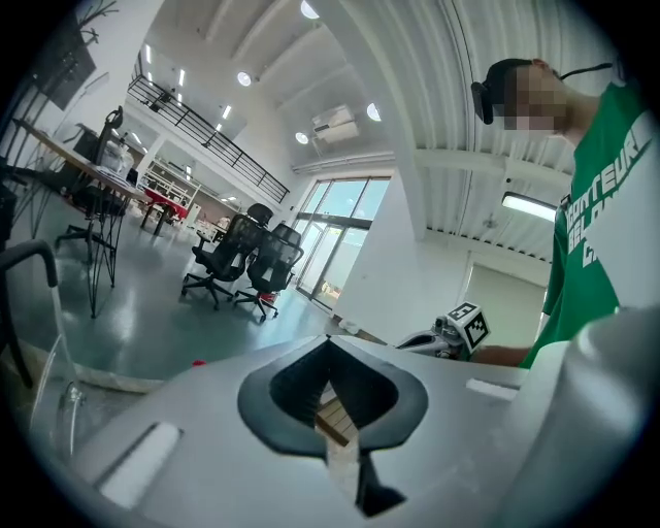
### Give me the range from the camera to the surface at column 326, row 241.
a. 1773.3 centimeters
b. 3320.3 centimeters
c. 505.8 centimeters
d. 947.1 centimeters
c

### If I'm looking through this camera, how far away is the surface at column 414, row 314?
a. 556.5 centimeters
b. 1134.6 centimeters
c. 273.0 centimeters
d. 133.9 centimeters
c

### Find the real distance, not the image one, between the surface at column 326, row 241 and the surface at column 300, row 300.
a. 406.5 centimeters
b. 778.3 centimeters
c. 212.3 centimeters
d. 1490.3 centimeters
c

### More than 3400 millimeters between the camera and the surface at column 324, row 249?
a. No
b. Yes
b

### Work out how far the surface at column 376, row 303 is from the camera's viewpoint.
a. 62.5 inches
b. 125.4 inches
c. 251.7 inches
b

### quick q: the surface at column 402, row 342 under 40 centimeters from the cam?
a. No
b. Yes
b

